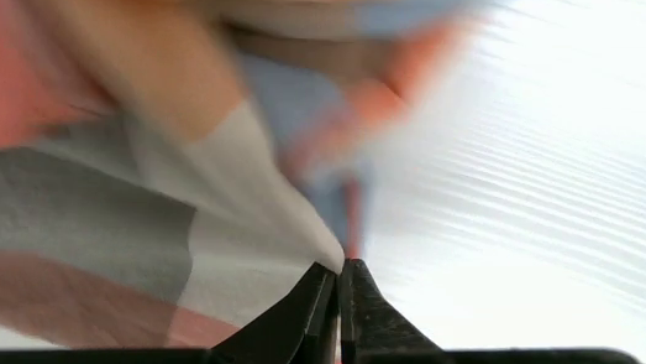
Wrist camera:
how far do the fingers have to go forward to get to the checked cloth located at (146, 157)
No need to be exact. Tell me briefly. 28 millimeters ahead.
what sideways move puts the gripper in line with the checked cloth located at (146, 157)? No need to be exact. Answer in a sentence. That's 61 millimeters left.
